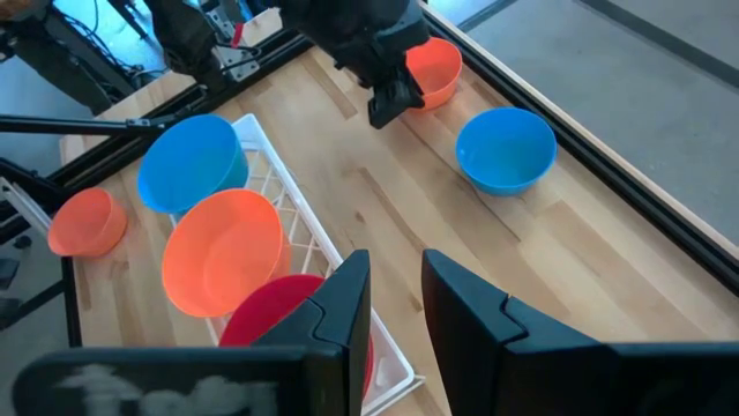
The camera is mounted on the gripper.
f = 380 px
### In an unaltered print of this photo, which half, right or left, should you tell a friend to check for the orange bowl seen at 226,252?
left

### Which side edge of the image is the orange bowl seen at 226,252 not close to, right or left?
right

